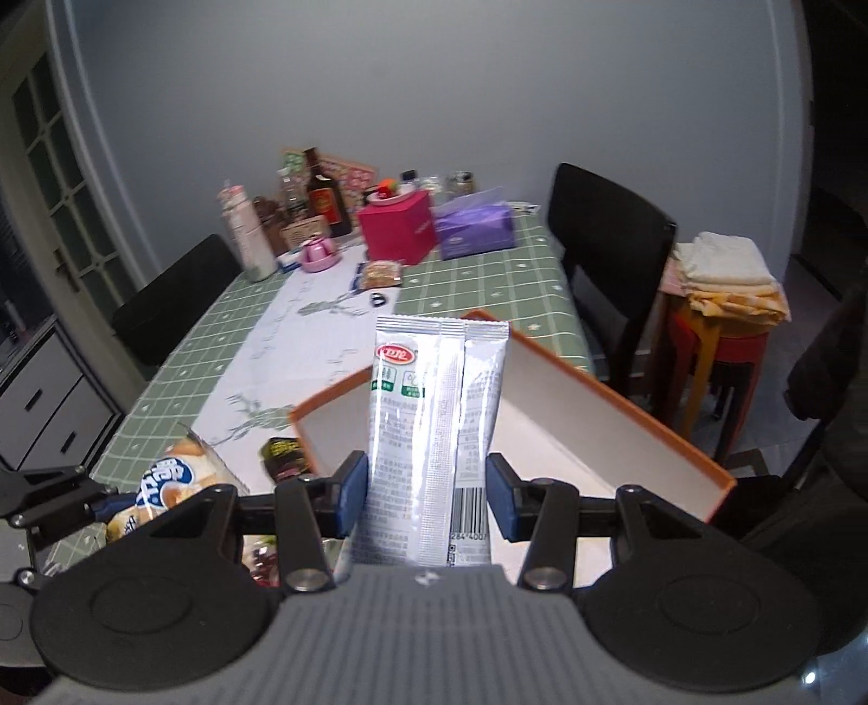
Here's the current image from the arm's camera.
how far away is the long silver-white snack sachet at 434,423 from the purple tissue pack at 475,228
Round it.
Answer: It comes to 65 centimeters.
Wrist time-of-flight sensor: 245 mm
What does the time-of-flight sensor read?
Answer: 245 mm
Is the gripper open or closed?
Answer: Closed on a packet
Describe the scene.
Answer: A gripper holds up a shiny packet in front of a table with a green checked cloth. On the table are a white box with an orange rim, bottles, a pink box, a purple pack and some snack packets. Black chairs stand by the table, and folded cloths are piled on a stool to the right.
